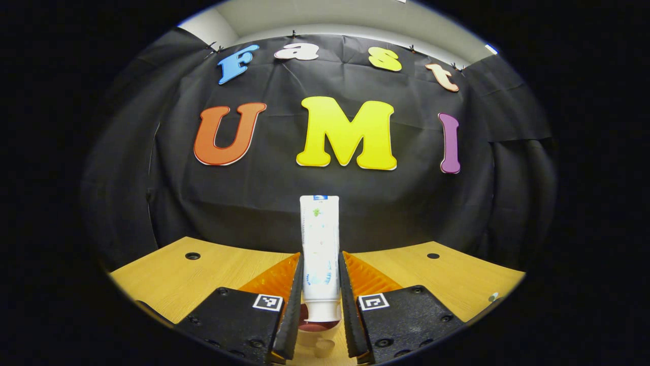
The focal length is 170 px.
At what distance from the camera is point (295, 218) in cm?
49.3

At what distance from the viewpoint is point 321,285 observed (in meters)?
0.096

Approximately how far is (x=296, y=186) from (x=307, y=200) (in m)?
0.372

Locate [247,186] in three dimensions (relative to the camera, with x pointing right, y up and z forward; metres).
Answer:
(-0.242, 0.000, 0.481)

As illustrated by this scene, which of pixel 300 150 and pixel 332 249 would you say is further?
pixel 300 150

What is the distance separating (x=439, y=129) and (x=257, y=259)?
88.6cm

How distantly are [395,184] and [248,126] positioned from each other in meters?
0.563

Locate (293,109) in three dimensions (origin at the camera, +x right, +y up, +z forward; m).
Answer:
(-0.106, 0.310, 0.508)

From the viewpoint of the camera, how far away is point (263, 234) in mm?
489

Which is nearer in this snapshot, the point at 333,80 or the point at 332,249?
the point at 332,249

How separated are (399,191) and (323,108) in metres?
0.426

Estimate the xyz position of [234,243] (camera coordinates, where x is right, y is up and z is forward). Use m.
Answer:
(-0.313, -0.227, 0.480)

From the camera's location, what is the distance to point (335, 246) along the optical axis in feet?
0.378

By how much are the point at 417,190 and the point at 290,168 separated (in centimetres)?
46.6

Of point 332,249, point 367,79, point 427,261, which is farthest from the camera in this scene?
point 367,79

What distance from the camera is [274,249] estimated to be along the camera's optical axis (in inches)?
19.59

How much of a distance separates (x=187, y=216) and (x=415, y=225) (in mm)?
893

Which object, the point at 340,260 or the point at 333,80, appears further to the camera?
the point at 333,80

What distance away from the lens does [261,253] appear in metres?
0.474

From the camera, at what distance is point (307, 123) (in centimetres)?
50.5

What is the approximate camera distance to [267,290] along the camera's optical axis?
71 millimetres

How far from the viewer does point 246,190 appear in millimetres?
480

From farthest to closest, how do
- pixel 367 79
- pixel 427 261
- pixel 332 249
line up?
pixel 367 79, pixel 427 261, pixel 332 249
